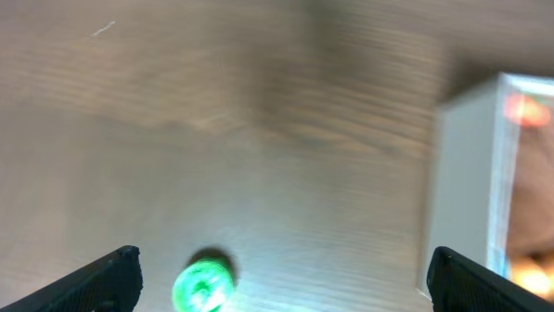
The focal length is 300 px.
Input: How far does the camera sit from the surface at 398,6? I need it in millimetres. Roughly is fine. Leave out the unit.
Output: 323
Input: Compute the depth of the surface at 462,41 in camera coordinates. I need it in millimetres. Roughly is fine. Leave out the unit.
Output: 320
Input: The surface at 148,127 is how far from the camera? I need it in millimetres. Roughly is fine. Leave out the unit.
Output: 312
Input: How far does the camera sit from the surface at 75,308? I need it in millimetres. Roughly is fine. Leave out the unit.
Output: 68
